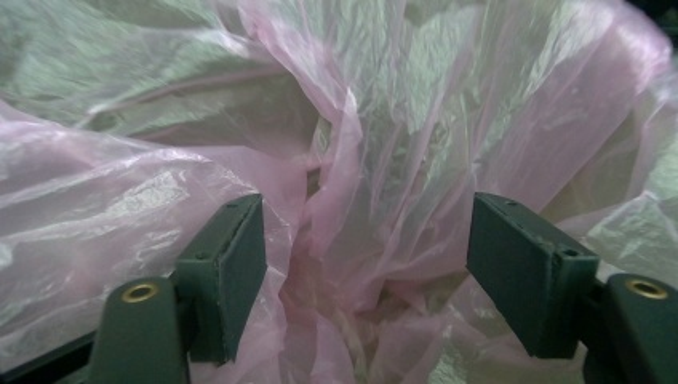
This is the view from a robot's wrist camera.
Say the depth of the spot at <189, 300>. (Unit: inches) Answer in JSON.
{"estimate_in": 2.6}

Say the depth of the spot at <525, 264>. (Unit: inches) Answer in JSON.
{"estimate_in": 3.0}

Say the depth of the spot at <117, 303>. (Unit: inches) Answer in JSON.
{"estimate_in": 2.3}

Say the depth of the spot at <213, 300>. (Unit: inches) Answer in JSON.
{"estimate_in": 2.7}

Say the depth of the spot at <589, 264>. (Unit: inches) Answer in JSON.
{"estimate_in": 2.6}

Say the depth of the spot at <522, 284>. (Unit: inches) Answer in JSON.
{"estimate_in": 3.0}

